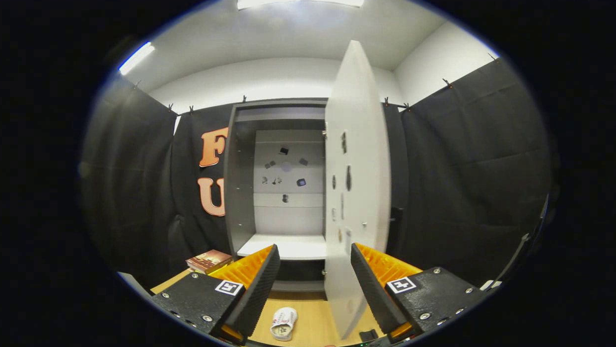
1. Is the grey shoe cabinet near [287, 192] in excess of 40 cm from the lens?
yes
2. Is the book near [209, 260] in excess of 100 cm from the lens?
no
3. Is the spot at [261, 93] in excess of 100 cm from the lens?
yes
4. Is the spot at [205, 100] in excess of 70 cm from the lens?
yes
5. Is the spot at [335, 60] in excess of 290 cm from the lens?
no
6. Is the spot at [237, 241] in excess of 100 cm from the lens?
no
